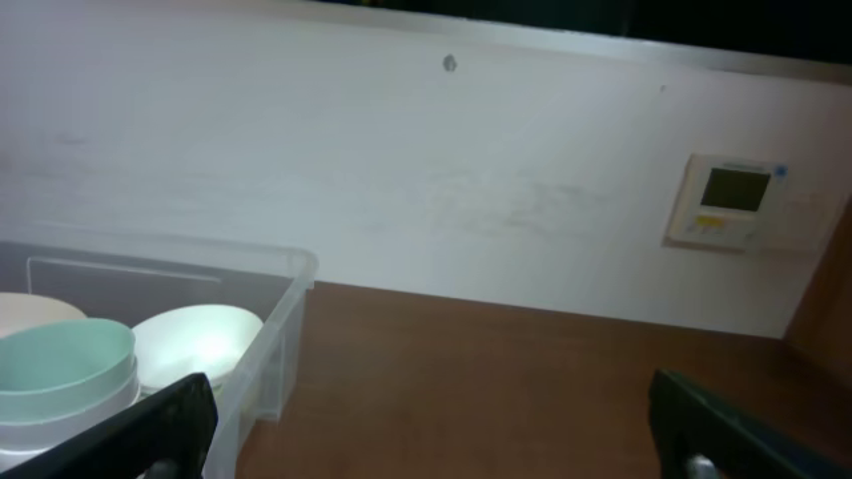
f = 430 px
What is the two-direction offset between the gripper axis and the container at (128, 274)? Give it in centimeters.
left: 29.5cm, then down: 13.9cm
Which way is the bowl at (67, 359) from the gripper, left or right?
left
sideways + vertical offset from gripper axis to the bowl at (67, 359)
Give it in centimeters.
left: 23.0cm, then down: 11.5cm
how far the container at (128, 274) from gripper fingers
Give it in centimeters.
around 44.2cm
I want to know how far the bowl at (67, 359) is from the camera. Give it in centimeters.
around 27.6cm
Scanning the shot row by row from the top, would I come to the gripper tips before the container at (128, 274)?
no
